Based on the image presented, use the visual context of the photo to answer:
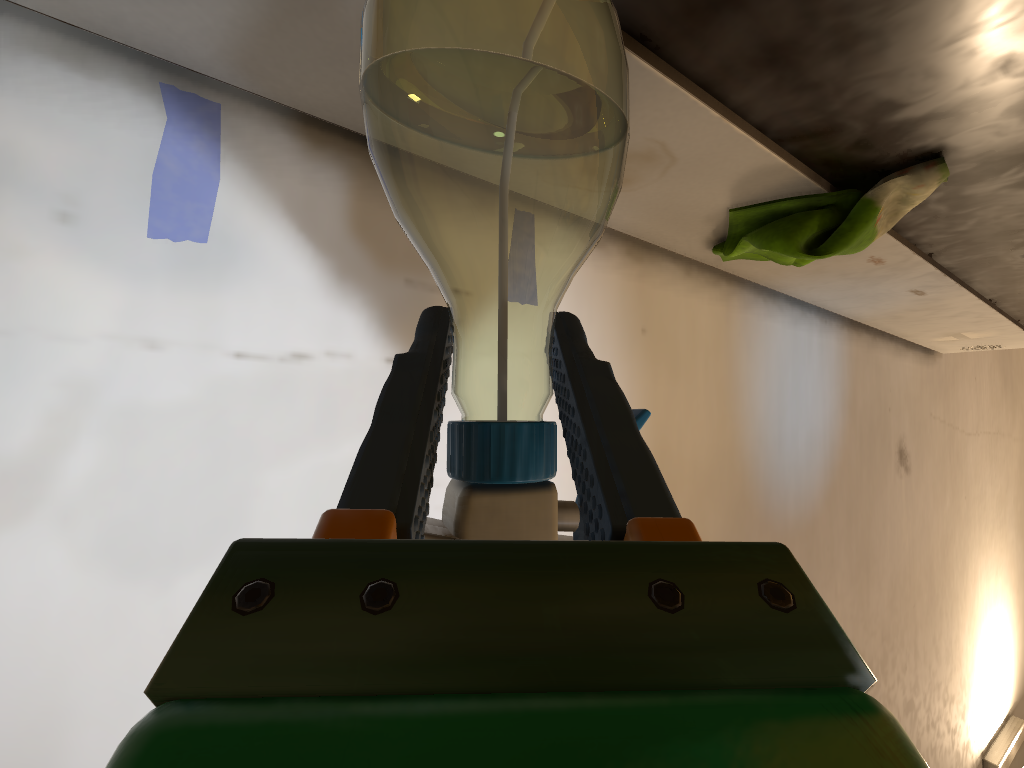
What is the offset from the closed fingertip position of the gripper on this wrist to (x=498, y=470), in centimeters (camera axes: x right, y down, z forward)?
(0.1, 4.6, -4.0)

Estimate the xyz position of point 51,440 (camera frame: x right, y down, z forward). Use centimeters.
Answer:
(-23.5, 2.9, 22.3)

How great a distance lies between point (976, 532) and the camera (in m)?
1.18

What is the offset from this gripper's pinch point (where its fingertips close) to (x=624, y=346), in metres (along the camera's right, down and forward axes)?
(0.122, -0.018, 0.288)

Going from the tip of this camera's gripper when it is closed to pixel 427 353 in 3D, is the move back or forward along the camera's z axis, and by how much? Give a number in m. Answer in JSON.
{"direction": "back", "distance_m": 0.039}

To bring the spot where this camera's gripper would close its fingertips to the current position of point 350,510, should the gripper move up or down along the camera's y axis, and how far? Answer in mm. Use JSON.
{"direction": "down", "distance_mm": 43}

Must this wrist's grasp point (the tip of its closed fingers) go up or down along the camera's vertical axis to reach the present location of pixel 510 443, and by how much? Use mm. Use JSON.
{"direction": "down", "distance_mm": 38}

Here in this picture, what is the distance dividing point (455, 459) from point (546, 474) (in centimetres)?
2.8

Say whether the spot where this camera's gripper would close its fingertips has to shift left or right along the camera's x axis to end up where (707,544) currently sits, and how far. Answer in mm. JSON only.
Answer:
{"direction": "right", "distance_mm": 33}

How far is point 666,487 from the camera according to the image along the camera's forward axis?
89mm

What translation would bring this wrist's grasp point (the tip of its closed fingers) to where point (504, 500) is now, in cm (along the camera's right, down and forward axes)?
(0.2, 5.6, -3.6)

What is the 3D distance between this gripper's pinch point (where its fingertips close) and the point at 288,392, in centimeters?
18.4

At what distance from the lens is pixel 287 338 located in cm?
28.3

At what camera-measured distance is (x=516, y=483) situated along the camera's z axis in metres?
0.13

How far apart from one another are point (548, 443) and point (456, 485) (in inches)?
1.26

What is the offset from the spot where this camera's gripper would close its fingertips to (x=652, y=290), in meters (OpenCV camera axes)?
(0.160, -0.083, 0.316)

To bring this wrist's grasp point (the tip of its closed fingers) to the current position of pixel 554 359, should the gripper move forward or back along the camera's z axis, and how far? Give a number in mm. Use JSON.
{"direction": "back", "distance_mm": 21}

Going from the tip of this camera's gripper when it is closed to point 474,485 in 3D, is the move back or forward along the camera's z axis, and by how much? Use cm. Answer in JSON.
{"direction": "back", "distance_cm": 3.6}

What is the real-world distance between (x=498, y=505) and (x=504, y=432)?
2.2 cm

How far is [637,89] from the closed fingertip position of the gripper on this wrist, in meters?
0.18
